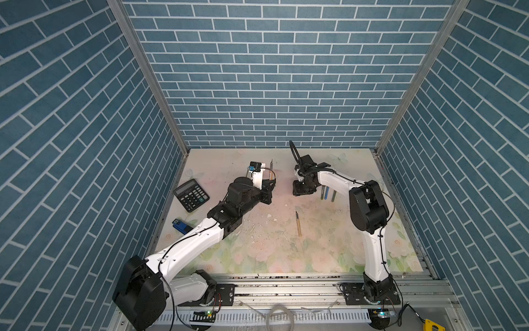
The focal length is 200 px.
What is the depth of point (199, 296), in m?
0.618
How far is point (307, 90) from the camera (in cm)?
97.1
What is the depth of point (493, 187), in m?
0.617
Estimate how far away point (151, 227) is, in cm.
93.7
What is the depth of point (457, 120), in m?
0.735
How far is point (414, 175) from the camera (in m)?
0.963
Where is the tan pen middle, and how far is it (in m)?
(297, 218), 0.950 m
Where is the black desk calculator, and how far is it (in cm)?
(190, 194), 100.7 cm
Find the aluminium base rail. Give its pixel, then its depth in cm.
(281, 299), 74.6 cm
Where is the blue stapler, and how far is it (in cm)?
(177, 224), 90.0 cm
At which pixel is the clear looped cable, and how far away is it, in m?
(284, 307), 0.740 m
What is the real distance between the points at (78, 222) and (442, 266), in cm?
128.1
